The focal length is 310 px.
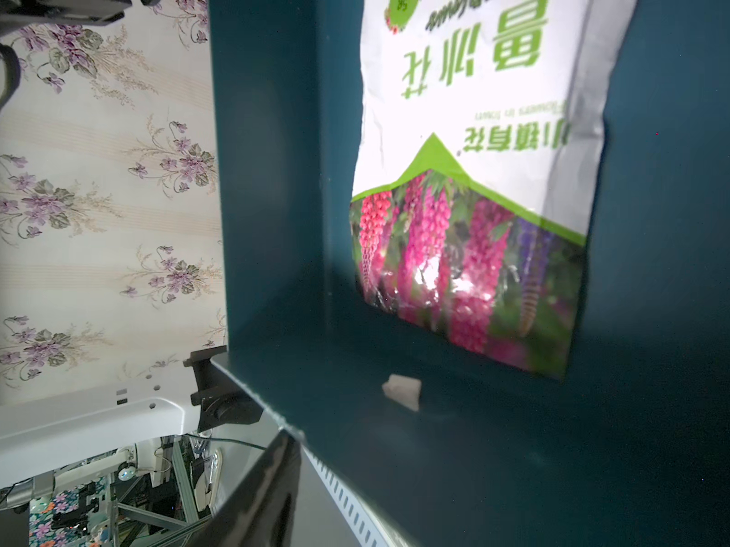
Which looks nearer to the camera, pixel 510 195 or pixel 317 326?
pixel 510 195

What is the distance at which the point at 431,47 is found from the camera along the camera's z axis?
114mm

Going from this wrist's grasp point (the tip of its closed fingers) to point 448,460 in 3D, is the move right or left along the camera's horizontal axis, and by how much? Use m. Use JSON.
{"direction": "right", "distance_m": 0.019}

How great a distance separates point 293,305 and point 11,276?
1.889 feet

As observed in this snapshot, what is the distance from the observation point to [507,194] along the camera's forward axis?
3.75 inches

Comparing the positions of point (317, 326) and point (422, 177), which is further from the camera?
point (317, 326)

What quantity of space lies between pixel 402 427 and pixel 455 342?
4.0 cm

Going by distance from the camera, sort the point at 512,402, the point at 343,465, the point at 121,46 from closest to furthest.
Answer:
the point at 343,465 → the point at 512,402 → the point at 121,46

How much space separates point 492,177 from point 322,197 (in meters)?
0.099

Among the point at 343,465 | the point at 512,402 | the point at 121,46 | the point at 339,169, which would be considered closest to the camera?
the point at 343,465

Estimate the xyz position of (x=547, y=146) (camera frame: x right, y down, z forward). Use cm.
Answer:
(5.2, -3.4, 8.6)

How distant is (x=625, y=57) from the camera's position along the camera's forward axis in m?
0.077

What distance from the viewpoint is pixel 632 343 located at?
8.0 cm

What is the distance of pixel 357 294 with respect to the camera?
0.521ft

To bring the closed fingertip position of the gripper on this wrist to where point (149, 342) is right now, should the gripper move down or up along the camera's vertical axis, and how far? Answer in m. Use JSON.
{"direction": "down", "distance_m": 0.078}

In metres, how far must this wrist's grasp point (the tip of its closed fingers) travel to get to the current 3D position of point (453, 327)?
0.048

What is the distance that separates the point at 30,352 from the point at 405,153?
0.704 m

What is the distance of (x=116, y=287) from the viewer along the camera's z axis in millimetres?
554

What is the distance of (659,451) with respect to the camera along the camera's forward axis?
7.8 centimetres

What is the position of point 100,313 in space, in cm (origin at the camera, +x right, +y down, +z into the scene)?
(-47.0, 6.7, 55.2)

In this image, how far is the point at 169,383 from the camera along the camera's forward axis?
0.339 metres

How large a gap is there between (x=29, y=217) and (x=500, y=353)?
65.2 centimetres

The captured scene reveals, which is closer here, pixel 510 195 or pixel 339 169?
pixel 510 195

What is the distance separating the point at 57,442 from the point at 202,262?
38.7 centimetres

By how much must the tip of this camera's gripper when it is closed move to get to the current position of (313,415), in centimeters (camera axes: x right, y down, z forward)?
(-1.8, -0.9, 0.0)

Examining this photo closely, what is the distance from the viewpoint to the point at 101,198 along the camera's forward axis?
49.9 centimetres

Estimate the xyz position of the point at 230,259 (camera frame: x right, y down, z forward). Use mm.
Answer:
(-63, -6, 146)
